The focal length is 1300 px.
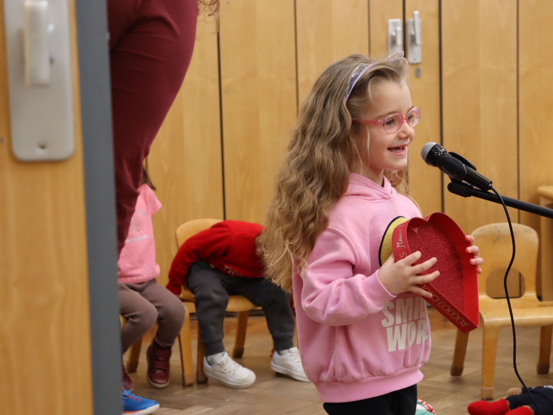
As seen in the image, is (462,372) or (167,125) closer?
(462,372)

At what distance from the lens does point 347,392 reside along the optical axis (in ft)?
8.57

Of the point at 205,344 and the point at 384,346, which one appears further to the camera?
the point at 205,344

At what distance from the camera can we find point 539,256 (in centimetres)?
768

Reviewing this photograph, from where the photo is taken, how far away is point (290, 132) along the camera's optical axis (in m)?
3.18

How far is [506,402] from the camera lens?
4.32m

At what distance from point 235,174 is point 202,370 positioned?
7.20ft

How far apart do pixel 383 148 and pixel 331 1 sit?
493 cm

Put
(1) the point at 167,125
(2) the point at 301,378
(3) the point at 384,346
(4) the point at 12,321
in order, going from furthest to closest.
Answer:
1. (1) the point at 167,125
2. (2) the point at 301,378
3. (3) the point at 384,346
4. (4) the point at 12,321

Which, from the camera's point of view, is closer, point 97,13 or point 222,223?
point 97,13

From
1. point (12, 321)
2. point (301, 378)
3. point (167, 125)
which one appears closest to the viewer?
point (12, 321)

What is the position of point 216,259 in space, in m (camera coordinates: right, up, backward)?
(-0.26, -0.23, -5.63)

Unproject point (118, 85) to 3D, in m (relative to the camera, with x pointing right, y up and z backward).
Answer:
(-0.20, 0.16, -1.66)

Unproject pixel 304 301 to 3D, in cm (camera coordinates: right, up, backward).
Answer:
(6, -19, -258)

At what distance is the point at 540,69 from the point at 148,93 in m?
6.41

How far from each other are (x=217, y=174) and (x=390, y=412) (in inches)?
195

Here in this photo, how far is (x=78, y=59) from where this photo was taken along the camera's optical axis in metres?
1.12

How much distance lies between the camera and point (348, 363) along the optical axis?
101 inches

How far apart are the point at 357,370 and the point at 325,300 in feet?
0.59

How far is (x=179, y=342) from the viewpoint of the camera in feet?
18.3

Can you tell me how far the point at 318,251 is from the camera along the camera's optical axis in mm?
2629

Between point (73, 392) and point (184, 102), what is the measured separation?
630 cm

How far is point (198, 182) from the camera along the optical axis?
7484 mm
